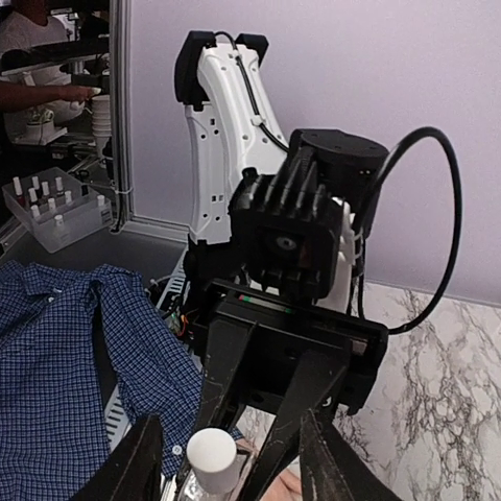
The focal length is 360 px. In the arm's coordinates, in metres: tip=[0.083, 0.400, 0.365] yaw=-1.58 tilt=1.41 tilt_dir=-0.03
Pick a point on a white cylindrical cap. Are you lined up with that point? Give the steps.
White cylindrical cap: at (211, 446)
Where the gripper would land if lowered straight down: (226, 445)
Offset right in the picture: about -0.005 m
Offset up in the picture: about 0.000 m
Picture right, in the arm's axes = (cos(yaw), sin(yaw)) = (cos(-1.58), sin(-1.58)) = (-0.009, -1.000)
Picture up, in the arm's axes = (-sin(yaw), cos(yaw)) = (1.000, -0.009)
Move = offset right * picture right + offset up * picture up = -0.005 * (-0.009, -1.000) + 0.000 * (1.000, -0.009) = (0.000, 0.005) m
Target = tip + move = (0.083, 0.400) + (0.000, 0.005) = (0.083, 0.405) m
Length of the move = sqrt(0.000^2 + 0.005^2) = 0.005 m
Lined up (within 0.02 m)? 0.005 < 0.02, so yes
